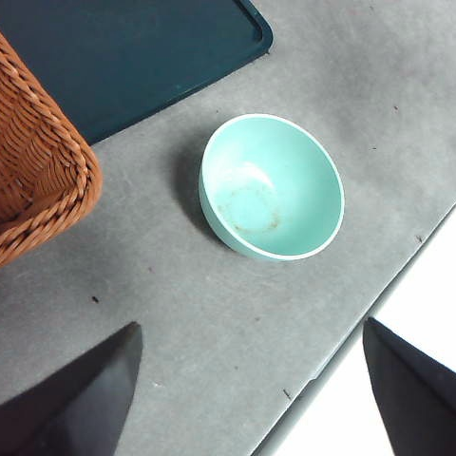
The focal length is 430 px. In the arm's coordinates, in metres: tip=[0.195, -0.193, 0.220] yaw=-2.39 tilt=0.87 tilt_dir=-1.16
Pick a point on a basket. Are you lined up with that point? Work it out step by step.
Basket: pixel (28, 173)
Spot straight below the gripper: (147, 393)
Error right in the picture ~ -0.095 m
Error up in the picture ~ 0.131 m
Picture right, in the arm's axes = (cos(yaw), sin(yaw)) = (cos(-2.39), sin(-2.39)) = (-0.731, -0.683)
Picture up, in the arm's axes = (-sin(yaw), cos(yaw)) = (0.683, -0.731)
Move = error right * picture right + error up * picture up = -0.095 * (-0.731, -0.683) + 0.131 * (0.683, -0.731) = (0.159, -0.031) m
Target = tip + move = (0.195, -0.193) + (0.159, -0.031) = (0.354, -0.224) m
Distance to move = sqrt(0.159**2 + (-0.031)**2) = 0.162 m
Lined up (within 0.02 m)? 0.162 >= 0.02, so no
